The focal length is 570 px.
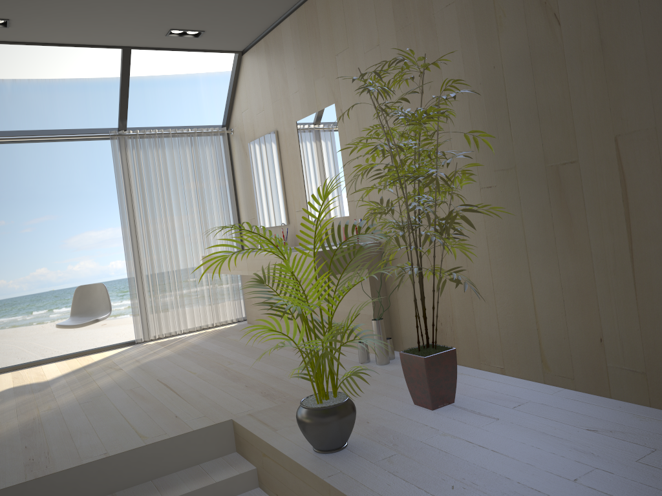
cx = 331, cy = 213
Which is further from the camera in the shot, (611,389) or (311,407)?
(611,389)

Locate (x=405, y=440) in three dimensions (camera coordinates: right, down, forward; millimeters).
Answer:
(314, 960, 2425)

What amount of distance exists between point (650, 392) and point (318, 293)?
4.84 feet

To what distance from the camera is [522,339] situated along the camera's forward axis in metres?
3.01

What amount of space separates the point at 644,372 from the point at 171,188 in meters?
4.61

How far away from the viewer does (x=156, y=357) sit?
192 inches

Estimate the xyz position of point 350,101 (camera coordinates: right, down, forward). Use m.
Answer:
(0.14, -0.82, 4.16)

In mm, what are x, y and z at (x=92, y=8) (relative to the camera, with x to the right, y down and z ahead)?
(-1765, -1525, 4241)

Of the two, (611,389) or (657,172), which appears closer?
(657,172)

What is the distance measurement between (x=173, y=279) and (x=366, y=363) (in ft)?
8.85

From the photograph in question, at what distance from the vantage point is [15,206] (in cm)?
1424

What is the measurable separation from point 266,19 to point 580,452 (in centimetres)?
408

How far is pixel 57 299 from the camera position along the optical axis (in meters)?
14.5

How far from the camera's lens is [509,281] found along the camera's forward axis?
3043 mm

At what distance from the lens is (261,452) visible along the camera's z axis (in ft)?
8.77

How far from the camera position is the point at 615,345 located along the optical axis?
2.55 metres

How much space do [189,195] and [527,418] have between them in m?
4.27

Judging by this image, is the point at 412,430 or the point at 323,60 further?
the point at 323,60

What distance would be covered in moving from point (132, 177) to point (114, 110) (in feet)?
35.0

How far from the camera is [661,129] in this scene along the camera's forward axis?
2.28 metres

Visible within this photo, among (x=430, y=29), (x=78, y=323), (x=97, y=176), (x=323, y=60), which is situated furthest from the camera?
(x=97, y=176)

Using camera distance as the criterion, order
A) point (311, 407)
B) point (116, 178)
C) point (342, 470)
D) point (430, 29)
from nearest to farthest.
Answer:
1. point (342, 470)
2. point (311, 407)
3. point (430, 29)
4. point (116, 178)

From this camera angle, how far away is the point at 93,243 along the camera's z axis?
14.9m
